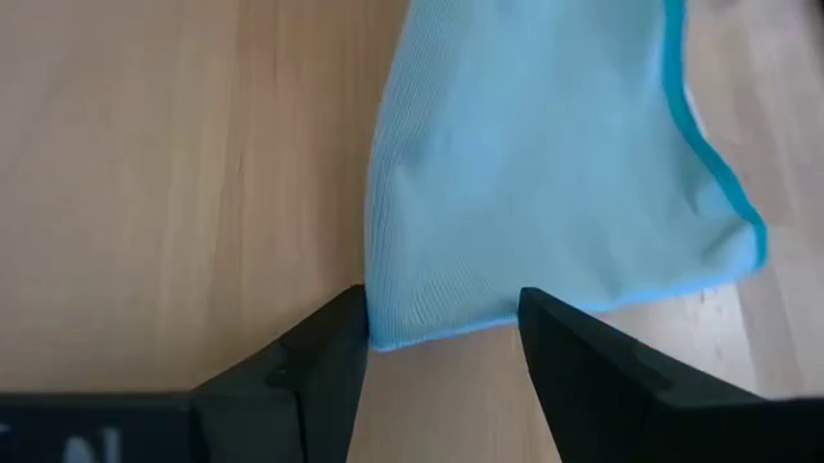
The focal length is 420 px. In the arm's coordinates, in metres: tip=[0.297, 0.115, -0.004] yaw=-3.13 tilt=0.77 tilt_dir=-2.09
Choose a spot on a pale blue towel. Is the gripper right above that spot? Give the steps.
Pale blue towel: pixel (554, 185)
Going straight down, the gripper lands at: (436, 305)
Offset right in the picture ≈ 0.051 m
Offset up in the picture ≈ 0.045 m
Picture right, in the arm's axes = (cos(yaw), sin(yaw)) = (cos(-3.13), sin(-3.13)) = (-1.000, -0.012)
Picture up, in the arm's axes = (-sin(yaw), cos(yaw)) = (0.012, -1.000)
Move = offset right × picture right + offset up × picture up = 0.051 × (-1.000, -0.012) + 0.045 × (0.012, -1.000) = (-0.050, -0.046) m
Target = tip + move = (0.297, 0.115) + (-0.050, -0.046) = (0.247, 0.069) m
Length of the move = √((-0.050)² + (-0.046)²) = 0.068 m
Lined up (within 0.02 m)? 0.068 ≥ 0.02, so no
